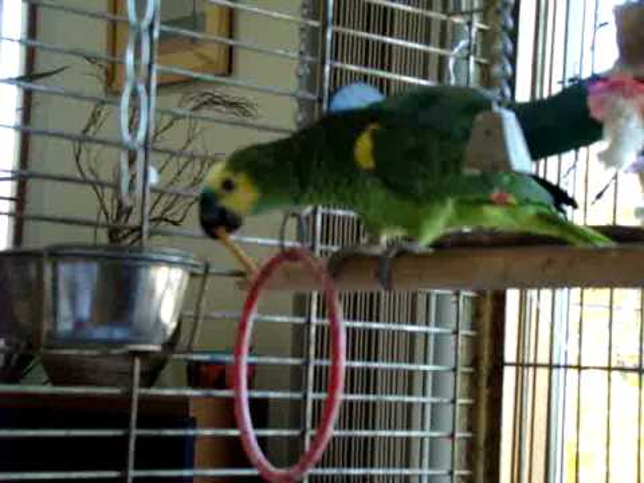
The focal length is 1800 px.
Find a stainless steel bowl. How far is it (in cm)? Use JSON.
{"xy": [113, 295], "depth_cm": 137.2}
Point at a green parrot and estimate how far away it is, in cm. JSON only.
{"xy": [409, 169], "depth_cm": 143.1}
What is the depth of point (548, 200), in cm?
142.0
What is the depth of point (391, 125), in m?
1.44
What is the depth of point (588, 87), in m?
1.30
